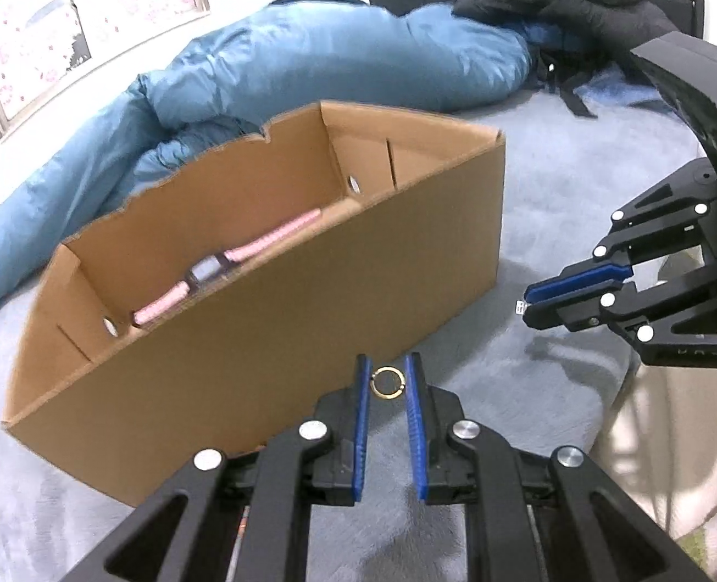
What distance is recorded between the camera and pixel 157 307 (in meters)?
0.28

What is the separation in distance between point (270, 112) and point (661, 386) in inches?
23.73

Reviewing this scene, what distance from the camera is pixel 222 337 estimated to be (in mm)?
123

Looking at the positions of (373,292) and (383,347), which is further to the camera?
(383,347)

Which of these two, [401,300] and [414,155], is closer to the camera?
[401,300]

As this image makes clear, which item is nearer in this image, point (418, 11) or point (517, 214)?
point (517, 214)

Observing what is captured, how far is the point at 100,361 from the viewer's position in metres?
0.10

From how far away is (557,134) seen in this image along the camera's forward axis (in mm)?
421

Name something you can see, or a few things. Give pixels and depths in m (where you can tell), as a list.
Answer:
- big blue quilt (294, 63): 0.409 m
- open brown box (250, 348): 0.135 m
- pink watch (233, 261): 0.311 m
- small gold ring (387, 382)

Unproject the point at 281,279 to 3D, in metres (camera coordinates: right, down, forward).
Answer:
(-0.029, -0.004, 0.125)

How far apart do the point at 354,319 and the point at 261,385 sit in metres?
0.06

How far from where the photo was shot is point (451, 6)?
2.216ft

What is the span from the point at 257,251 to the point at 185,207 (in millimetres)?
86

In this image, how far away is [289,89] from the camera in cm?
43.9

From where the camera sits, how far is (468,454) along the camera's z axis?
6.8cm

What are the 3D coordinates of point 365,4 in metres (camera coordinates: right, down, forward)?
(0.001, -0.923, 0.797)

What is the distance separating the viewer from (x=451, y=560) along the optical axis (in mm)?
117

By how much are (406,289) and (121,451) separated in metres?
0.17
